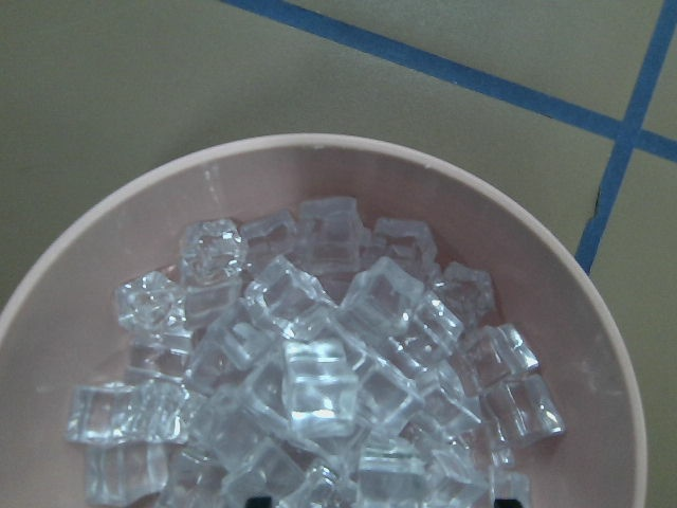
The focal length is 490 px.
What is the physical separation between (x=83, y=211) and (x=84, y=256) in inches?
3.85

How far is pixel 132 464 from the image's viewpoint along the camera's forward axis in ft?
0.609

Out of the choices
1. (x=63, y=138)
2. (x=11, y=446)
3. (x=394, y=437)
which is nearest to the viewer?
(x=11, y=446)

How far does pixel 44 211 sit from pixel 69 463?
0.388 feet

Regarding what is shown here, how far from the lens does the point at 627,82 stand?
241mm

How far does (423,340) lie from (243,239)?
80 mm

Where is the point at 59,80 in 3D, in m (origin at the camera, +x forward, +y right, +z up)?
(0.231, -0.132, 0.081)

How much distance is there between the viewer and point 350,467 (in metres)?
0.180

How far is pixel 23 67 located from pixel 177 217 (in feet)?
0.438

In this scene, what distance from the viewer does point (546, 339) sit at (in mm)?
178

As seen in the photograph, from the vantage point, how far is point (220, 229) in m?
0.187

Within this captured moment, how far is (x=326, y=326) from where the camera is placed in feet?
0.593

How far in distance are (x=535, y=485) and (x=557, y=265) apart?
96mm

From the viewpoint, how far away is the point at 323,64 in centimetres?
23.5

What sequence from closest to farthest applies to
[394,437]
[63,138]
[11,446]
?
[11,446]
[394,437]
[63,138]

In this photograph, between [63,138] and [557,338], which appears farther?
[63,138]

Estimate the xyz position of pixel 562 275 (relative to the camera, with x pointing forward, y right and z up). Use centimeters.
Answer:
(15.0, 6.8, -0.7)

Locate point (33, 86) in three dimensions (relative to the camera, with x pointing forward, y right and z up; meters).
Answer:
(0.230, -0.145, 0.078)

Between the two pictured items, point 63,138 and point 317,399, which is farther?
point 63,138

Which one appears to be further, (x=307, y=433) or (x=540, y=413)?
(x=540, y=413)

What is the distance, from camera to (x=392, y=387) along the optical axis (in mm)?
184

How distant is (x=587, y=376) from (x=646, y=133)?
0.146 metres

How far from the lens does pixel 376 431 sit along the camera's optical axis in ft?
0.600
